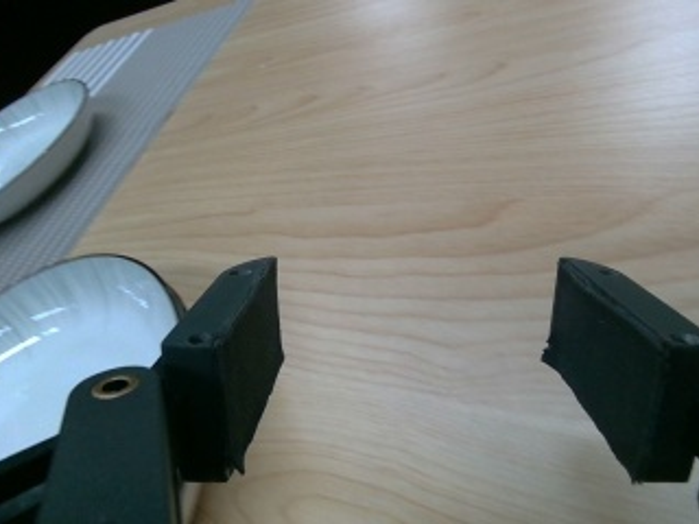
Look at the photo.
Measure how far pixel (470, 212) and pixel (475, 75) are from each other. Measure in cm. ~9.7 cm
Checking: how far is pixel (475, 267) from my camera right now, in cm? ~18.0 cm
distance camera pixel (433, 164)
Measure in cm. ~22.3 cm
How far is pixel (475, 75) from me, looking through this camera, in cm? ~24.9 cm
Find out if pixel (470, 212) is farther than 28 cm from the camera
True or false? false
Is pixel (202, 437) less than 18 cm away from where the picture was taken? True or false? true
